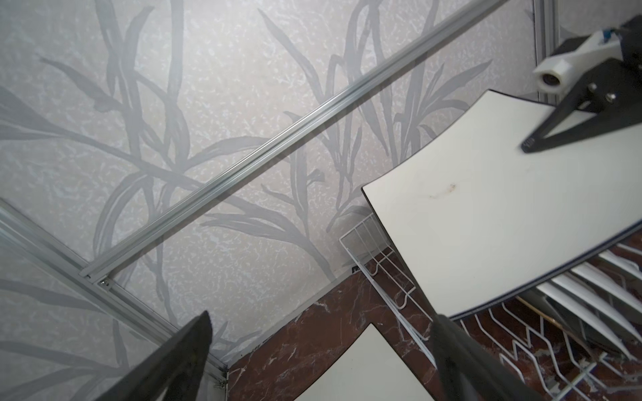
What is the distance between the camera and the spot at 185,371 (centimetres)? 8.1
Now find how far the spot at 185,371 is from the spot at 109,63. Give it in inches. 20.3
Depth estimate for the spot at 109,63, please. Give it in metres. 0.385
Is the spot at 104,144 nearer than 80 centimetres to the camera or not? Yes
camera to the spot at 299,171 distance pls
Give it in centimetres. 54.3
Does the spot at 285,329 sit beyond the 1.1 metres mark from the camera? No
